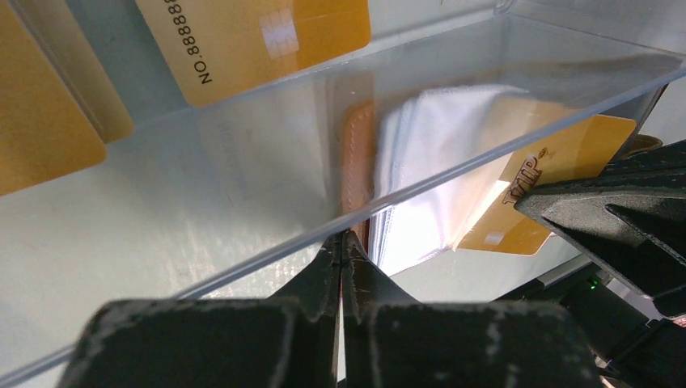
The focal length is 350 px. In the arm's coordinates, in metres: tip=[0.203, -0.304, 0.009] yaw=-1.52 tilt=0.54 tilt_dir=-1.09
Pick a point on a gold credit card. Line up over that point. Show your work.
Gold credit card: at (235, 44)
Where the gripper would land: (339, 235)
Error right in the picture ≈ -0.031 m
Error up in the picture ≈ 0.085 m
Picture right, in the arm's axes = (cos(yaw), sin(yaw)) = (cos(-1.52), sin(-1.52)) = (0.051, -0.999)
Picture up, in the arm's axes = (-sin(yaw), cos(yaw)) = (0.999, 0.051)
Move = error right * picture right + error up * picture up = -0.031 * (0.051, -0.999) + 0.085 * (0.999, 0.051) = (0.083, 0.035) m
Goal = tip + move = (0.203, -0.304) + (0.083, 0.035) = (0.286, -0.269) m
Distance to move = sqrt(0.083^2 + 0.035^2) = 0.090 m
Lined up already (within 0.02 m)? 0.090 >= 0.02, so no
